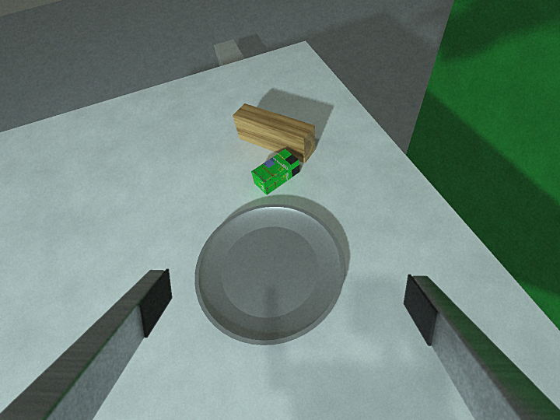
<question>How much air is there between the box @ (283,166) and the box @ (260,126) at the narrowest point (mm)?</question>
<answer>~8 millimetres</answer>
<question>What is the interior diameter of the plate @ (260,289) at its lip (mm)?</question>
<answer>~148 millimetres</answer>
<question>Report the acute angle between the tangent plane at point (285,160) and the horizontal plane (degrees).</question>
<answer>~0 deg</answer>
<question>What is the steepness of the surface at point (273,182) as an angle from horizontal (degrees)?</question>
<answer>~89 deg</answer>
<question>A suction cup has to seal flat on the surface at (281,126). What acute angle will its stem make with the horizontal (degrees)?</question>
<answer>~89 deg</answer>
